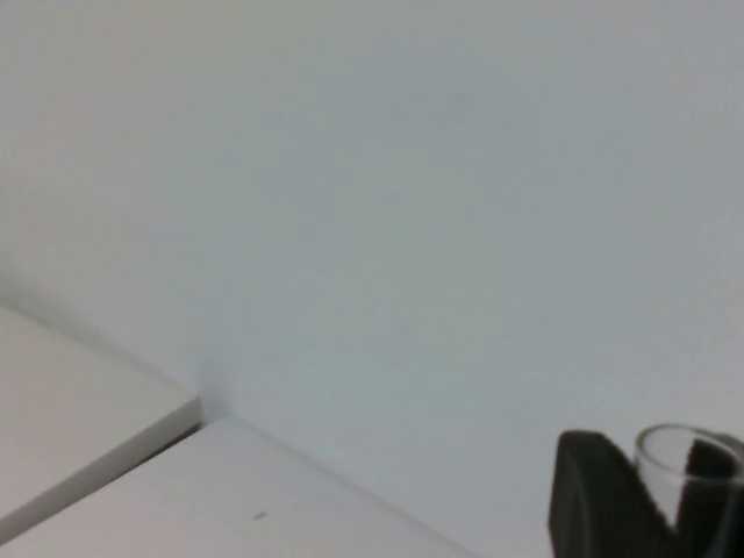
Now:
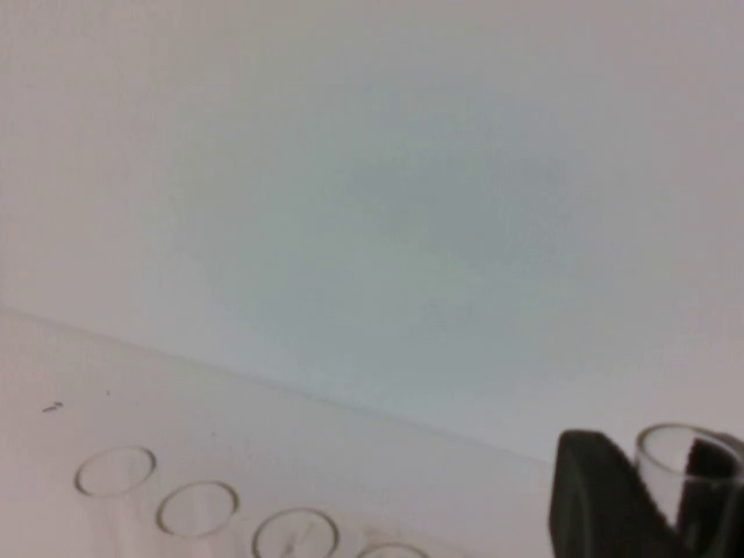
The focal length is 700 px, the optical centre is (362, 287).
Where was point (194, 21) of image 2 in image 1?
[371, 264]
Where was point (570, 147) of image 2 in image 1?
[637, 402]
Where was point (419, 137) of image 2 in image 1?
[525, 368]
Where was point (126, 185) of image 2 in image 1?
[318, 350]
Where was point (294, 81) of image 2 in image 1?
[437, 313]
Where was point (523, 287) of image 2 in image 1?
hidden
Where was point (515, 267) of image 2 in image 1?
hidden
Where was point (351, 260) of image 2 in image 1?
[474, 438]
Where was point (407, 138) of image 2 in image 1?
[516, 367]
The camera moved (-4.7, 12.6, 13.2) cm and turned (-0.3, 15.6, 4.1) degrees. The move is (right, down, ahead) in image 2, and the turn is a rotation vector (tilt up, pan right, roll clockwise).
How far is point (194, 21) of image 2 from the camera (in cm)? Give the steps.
In image 1: (371, 264)
Lens distortion: small
With the camera's turn undone = (371, 264) rotated by (0.3, -15.6, -4.1) degrees = (174, 266)
Shift in y = 266 - 21 = 245 px
Pixels from centre = 266 - 287 = -21 px
Depth = (focal length * move down - pixels from centre * move ahead) / shift = (700 * 12.6 - (-21) * 13.2) / 245 = (8820 - (-277.2)) / 245 = 9097.2 / 245 = 37.1 cm
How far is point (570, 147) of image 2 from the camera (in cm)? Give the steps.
In image 1: (637, 402)
Lens distortion: small
With the camera's turn undone = (637, 402) rotated by (0.3, -15.6, -4.1) degrees = (440, 379)
Shift in y = 379 - 147 = 232 px
Pixels from centre = 379 - 287 = 92 px
Depth = (focal length * move down - pixels from centre * move ahead) / shift = (700 * 12.6 - 92 * 13.2) / 232 = (8820 - 1214.4) / 232 = 7605.6 / 232 = 32.8 cm
